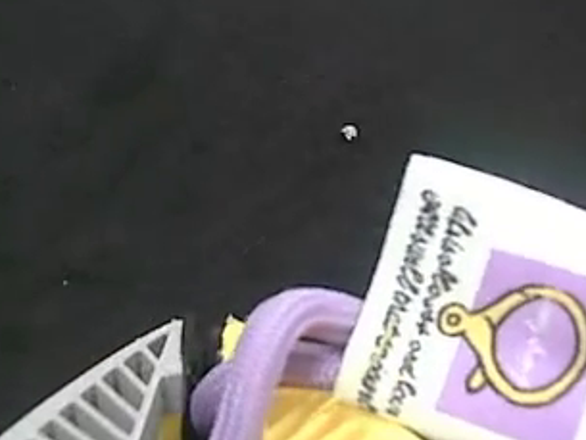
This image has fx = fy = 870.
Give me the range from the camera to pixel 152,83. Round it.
27 cm

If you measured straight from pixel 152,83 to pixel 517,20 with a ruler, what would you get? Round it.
14 cm

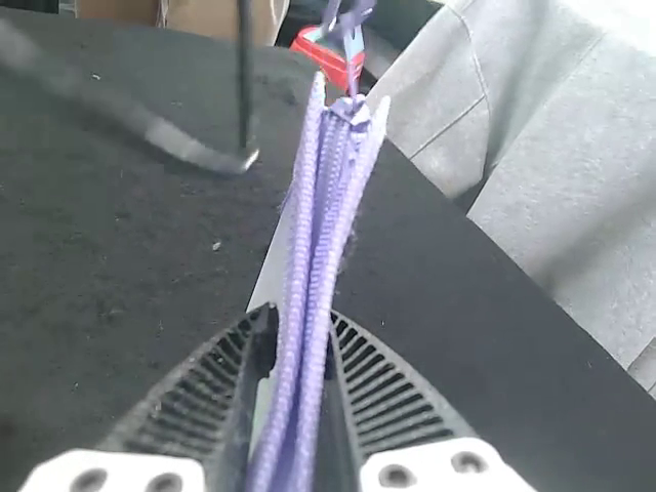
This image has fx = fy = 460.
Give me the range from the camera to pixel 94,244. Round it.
32 cm

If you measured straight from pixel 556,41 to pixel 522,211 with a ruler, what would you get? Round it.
21 cm

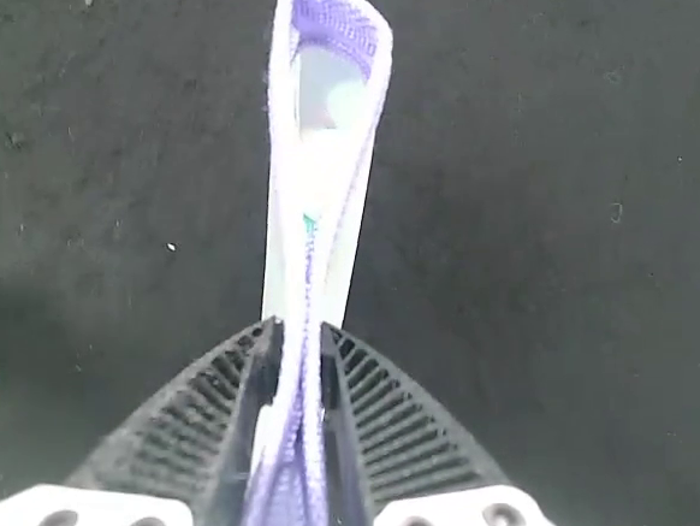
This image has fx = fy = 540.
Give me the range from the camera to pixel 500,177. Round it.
35 cm

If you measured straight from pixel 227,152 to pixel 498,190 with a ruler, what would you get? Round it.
17 cm

